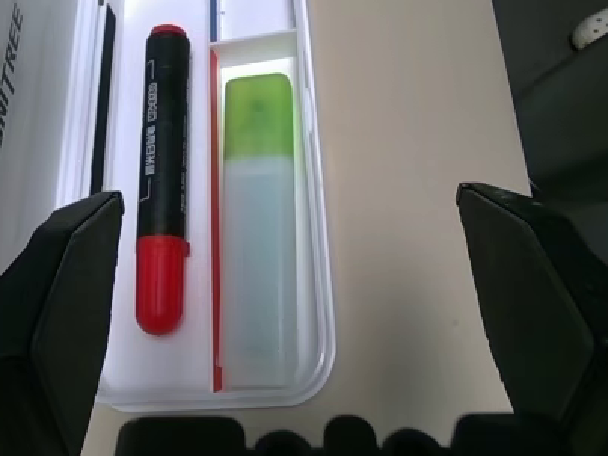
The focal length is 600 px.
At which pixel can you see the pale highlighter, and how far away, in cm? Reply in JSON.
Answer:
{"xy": [258, 215], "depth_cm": 21.7}

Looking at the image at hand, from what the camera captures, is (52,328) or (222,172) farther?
(222,172)

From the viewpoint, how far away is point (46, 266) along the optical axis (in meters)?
0.088

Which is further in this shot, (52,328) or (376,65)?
(376,65)

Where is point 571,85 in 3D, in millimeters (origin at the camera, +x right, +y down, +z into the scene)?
(177, -96, 408)

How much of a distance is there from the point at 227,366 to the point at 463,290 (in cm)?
8.3

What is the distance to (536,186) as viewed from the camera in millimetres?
445

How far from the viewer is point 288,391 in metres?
0.197

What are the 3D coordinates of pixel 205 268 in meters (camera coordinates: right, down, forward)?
(-0.036, 0.014, 0.214)

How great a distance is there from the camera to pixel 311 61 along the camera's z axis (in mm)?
242

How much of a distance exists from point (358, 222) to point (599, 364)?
0.457 ft

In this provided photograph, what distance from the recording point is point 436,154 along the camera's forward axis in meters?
0.226

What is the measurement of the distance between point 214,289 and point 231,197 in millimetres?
35

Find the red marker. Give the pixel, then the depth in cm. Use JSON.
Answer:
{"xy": [162, 169], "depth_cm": 21.8}

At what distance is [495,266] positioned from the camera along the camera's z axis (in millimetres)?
111

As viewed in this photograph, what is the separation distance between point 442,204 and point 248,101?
3.26 inches

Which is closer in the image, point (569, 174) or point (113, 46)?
point (113, 46)

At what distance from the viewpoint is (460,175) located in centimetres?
22.2

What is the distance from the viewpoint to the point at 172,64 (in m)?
0.235
